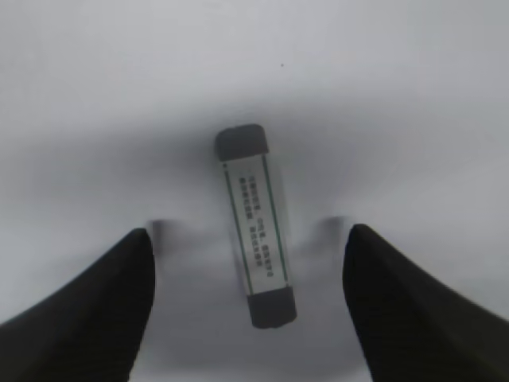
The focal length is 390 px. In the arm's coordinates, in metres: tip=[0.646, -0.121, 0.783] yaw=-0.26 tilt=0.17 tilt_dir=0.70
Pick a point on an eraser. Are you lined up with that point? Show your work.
Eraser: pixel (256, 246)
Spot straight below the gripper: (252, 258)
Error right in the image: about 0.002 m
Error up in the image: about 0.006 m
Image right, in the arm's axes = (cos(yaw), sin(yaw)) = (cos(-0.26), sin(-0.26)) = (0.966, -0.257)
Image up, in the arm's axes = (-sin(yaw), cos(yaw)) = (0.257, 0.966)
Move = error right * image right + error up * image up = 0.002 * (0.966, -0.257) + 0.006 * (0.257, 0.966) = (0.003, 0.005) m
New position = tip + move = (0.646, -0.121) + (0.003, 0.005) = (0.649, -0.116) m
Length of the move = sqrt(0.003^2 + 0.005^2) = 0.006 m
Lined up (within 0.02 m)? 0.006 < 0.02, so yes
